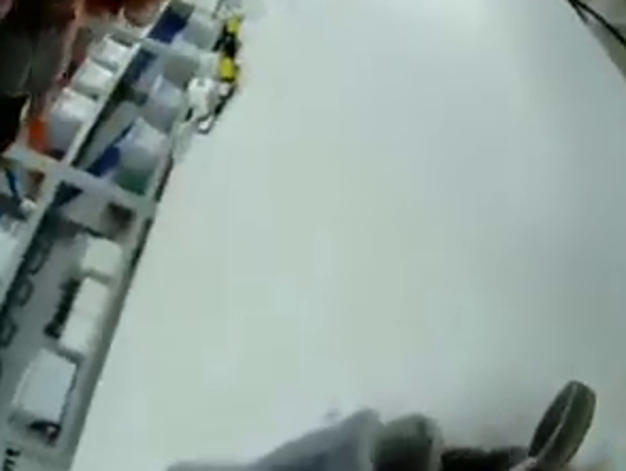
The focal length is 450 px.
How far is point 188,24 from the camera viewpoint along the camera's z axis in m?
3.996

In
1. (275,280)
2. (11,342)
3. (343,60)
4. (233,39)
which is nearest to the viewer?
(275,280)

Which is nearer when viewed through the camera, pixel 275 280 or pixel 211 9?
pixel 275 280

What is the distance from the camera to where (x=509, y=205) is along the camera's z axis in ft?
0.616

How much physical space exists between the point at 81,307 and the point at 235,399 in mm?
2354

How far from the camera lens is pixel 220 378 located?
1.235ft

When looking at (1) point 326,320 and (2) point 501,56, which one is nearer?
(2) point 501,56

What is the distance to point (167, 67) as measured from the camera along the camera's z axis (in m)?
3.386

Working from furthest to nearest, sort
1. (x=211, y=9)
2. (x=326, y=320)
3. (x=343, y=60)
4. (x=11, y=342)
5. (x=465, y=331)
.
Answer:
1. (x=211, y=9)
2. (x=11, y=342)
3. (x=343, y=60)
4. (x=326, y=320)
5. (x=465, y=331)

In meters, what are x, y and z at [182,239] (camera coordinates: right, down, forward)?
(-0.238, 0.006, 0.799)

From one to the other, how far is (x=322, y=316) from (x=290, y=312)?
0.153 ft

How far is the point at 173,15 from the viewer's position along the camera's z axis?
4307 mm

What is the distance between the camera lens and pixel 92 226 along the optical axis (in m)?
2.903

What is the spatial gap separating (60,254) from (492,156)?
9.974 ft

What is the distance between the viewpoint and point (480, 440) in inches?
5.79

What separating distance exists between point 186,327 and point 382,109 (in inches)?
14.19

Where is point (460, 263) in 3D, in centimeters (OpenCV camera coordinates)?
(6.9, 1.1, 20.1)

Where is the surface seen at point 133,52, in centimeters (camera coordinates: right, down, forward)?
(-131.7, -149.5, 316.8)

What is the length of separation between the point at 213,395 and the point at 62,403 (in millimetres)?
2146

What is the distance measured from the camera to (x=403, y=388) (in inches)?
7.69

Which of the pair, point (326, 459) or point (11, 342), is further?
point (11, 342)

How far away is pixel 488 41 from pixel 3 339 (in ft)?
9.440

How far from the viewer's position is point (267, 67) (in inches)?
30.66
